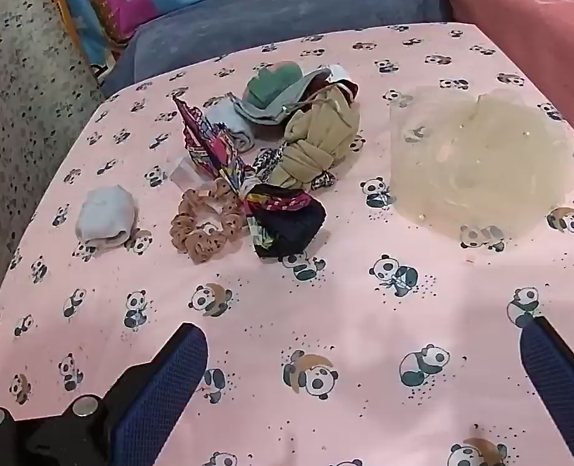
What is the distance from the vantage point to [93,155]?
0.505 m

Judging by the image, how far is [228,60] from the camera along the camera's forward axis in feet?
1.899

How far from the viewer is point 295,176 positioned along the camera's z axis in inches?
12.43

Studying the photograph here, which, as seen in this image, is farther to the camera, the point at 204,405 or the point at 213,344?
the point at 213,344

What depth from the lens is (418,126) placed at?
0.361m

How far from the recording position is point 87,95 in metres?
0.834

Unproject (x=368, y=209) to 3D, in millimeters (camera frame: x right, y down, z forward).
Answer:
(66, -19, 308)

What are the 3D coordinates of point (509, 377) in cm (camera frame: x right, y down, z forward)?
(13.1, 9.2, 19.4)

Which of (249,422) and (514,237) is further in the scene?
(514,237)

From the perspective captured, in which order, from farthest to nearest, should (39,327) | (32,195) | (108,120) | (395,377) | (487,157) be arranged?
(32,195) > (108,120) > (39,327) > (487,157) > (395,377)

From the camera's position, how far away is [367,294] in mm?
261

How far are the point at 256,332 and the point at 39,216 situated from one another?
380 mm

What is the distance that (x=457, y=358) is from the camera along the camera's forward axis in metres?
0.214

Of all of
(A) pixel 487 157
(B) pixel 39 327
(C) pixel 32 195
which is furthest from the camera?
(C) pixel 32 195

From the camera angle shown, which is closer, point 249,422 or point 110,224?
point 249,422

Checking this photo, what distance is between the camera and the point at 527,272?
0.234 metres

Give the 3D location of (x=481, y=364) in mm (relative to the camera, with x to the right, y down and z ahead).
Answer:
(117, 84, 206)

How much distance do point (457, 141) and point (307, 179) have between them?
5.93 inches

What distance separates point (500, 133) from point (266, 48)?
428 mm

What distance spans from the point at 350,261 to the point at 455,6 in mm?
731

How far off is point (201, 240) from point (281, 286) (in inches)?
3.20

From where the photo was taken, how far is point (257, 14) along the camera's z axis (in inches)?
28.60

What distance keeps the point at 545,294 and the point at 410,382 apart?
114 millimetres
